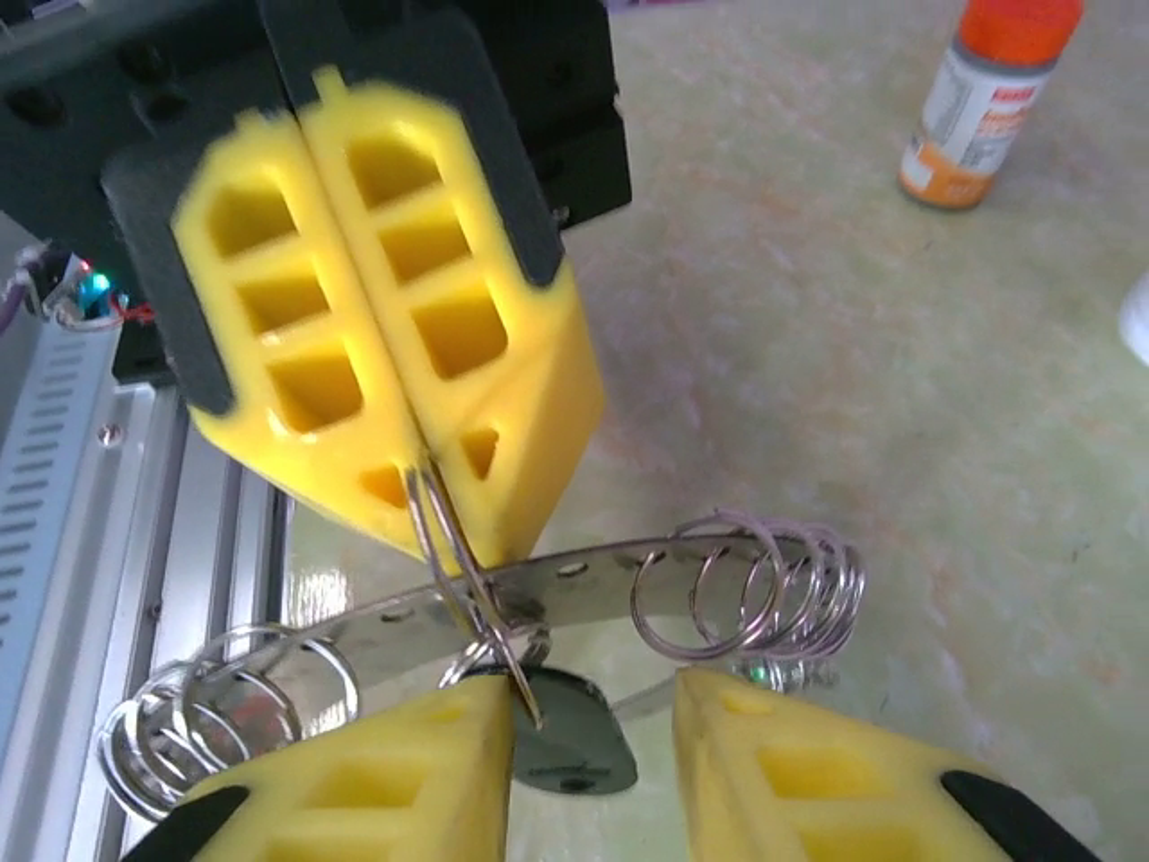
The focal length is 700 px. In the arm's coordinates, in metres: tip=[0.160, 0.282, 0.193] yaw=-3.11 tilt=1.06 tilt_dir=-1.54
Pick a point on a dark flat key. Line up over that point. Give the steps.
Dark flat key: pixel (578, 746)
Spot straight below the gripper: (593, 735)
Gap right in the image ≈ -0.003 m
Gap up in the image ≈ -0.001 m
Image right, in the arm's axes = (cos(yaw), sin(yaw)) = (cos(-3.11), sin(-3.11)) = (-1.000, -0.032)
Image up, in the arm's axes = (-sin(yaw), cos(yaw)) = (0.032, -1.000)
Move = gap right × image right + gap up × image up = -0.003 × (-1.000, -0.032) + (-0.001) × (0.032, -1.000) = (0.003, 0.001) m
Goal = tip + move = (0.160, 0.282) + (0.003, 0.001) = (0.163, 0.283) m
Distance to move = √(0.003² + 0.001²) = 0.003 m
Lined up before the move (within 0.02 m)? 0.003 < 0.02, so yes
